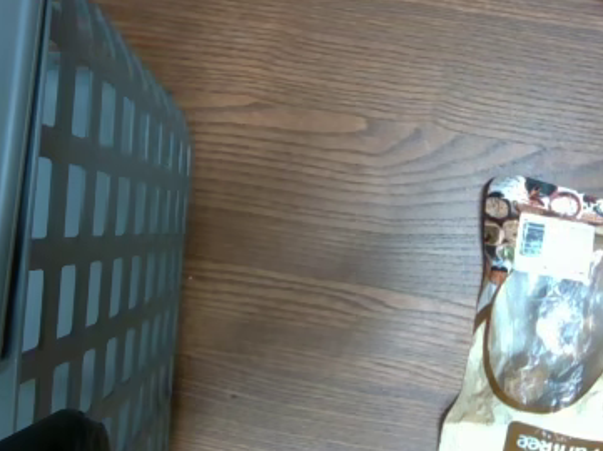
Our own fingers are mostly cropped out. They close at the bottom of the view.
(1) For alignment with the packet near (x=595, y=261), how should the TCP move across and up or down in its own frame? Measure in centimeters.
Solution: 17.1 to the right / 10.5 down
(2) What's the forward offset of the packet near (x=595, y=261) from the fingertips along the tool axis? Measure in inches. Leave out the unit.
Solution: 10.9
